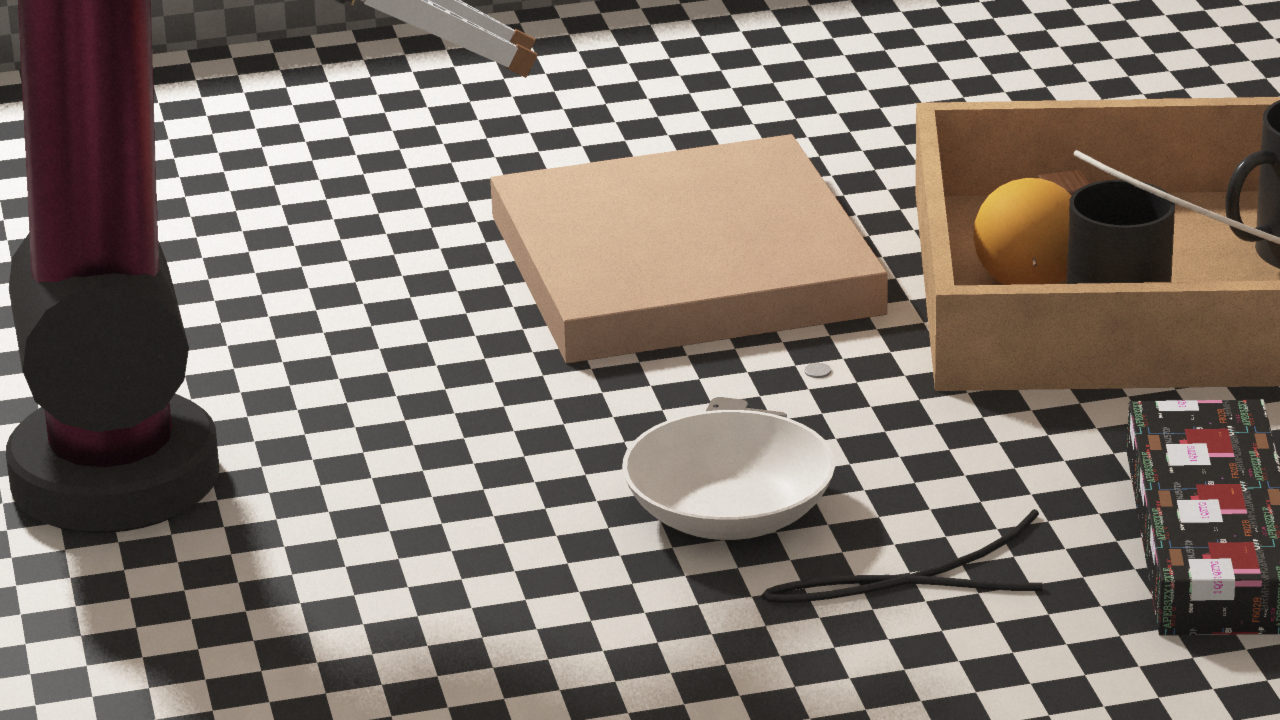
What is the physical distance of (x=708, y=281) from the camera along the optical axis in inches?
103.82

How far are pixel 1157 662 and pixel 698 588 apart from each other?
11.53 inches

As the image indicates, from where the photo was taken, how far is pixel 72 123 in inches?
91.26

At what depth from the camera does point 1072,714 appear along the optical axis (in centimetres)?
222.5

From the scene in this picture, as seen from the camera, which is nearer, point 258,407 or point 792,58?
point 258,407

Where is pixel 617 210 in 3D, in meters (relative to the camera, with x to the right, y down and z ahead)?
(-0.016, -0.109, 2.736)

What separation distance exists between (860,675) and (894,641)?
0.043 metres

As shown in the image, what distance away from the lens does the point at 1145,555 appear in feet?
7.773

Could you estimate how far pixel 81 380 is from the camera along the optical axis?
7.819 ft

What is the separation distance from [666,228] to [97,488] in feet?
1.656

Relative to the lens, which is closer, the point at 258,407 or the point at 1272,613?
the point at 1272,613

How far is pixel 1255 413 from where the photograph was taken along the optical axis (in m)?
2.445

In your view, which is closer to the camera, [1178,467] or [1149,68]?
[1178,467]

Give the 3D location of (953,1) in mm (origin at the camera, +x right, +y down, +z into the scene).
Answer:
(262, -300, 3128)

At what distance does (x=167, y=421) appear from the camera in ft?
8.063

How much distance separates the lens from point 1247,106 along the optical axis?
9.087 feet

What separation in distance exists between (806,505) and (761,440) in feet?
0.340
